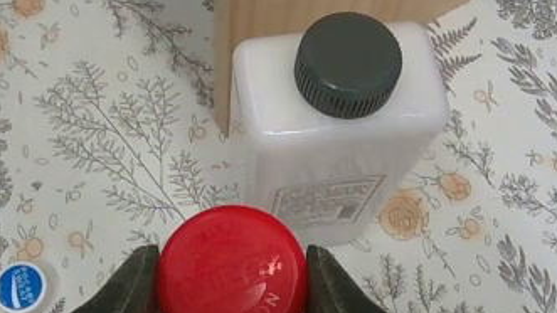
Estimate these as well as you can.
Q1. The bottle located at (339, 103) is fixed in place; which horizontal direction should the red cap located at (231, 265) be shifted to reach it?
a: left
b: right
A1. b: right

Q2. Quick check: is the blue-white cap located at (22, 281) to the right of the end effector?
a: Yes
b: No
A2. b: No

Q3. To get to the blue-white cap located at (22, 281), does the bottle need to travel up or down in the frame?
a: up
b: down
A3. b: down

Q4. Take the red cap located at (231, 265) as the reference point: in the frame, is the bottle up or down from it?
a: up
b: down
A4. a: up

